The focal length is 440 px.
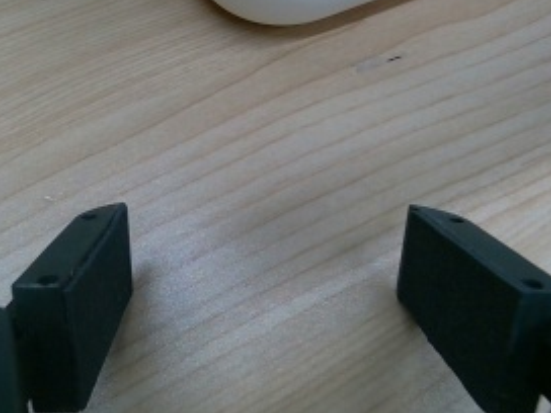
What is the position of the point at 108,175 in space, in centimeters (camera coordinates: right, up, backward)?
(-4.7, 0.9, -11.9)

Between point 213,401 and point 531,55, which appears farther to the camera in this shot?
point 531,55

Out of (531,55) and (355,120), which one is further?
(531,55)

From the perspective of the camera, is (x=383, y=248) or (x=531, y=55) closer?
(x=383, y=248)

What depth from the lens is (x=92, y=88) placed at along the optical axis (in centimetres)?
13.4

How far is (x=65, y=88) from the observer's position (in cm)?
13.3

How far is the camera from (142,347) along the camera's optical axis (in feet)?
0.322

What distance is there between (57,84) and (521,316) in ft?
0.445

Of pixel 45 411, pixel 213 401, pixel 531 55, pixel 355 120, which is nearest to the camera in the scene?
pixel 45 411

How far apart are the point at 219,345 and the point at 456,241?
0.055 m

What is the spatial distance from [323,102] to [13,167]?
0.310 feet

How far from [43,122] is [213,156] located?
0.053 metres

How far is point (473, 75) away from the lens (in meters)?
0.152

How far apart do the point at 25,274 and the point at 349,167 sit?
91mm

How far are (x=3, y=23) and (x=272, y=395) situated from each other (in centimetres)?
15.1

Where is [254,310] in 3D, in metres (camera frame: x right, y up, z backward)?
(-0.005, -0.025, -0.105)

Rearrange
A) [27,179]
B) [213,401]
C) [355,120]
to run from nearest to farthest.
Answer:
[213,401] < [27,179] < [355,120]

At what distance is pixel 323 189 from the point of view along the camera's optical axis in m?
0.124

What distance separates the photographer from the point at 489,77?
0.500 feet

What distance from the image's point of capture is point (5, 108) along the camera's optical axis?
5.00 inches

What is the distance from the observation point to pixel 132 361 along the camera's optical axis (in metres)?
0.096

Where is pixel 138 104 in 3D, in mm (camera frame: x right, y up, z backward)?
(-43, 32, -133)

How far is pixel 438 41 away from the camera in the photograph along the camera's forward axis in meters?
0.159
